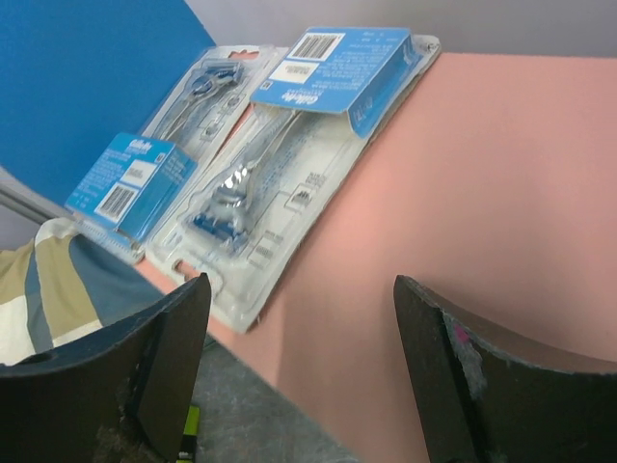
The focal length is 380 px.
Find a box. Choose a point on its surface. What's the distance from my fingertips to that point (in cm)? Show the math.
Where the fingertips would meet: pixel (302, 285), depth ≈ 14.9 cm
Box: pixel (138, 176), depth ≈ 25.0 cm
Ahead = object depth - fingertip depth = 25.0 - 14.9 = 10.1 cm
Right of the fingertips ≈ -11.0 cm
Down from the fingertips ≈ -5.8 cm
Distance = √(ahead² + right² + down²) = √(10.1² + (-11.0)² + (-5.8)²) = 16.0 cm
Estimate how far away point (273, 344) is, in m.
0.170
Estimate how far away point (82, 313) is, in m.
0.628
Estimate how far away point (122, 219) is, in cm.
23.3
